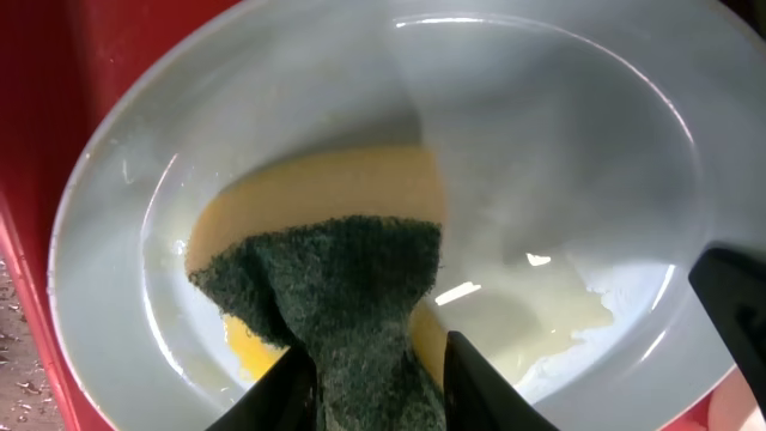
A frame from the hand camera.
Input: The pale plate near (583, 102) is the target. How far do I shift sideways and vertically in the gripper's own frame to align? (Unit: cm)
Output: right by 4.9 centimeters / up by 5.6 centimeters
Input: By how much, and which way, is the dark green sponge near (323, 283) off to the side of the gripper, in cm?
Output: left by 1.2 centimeters
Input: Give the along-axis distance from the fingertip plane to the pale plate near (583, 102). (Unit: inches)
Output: 1.0 inches
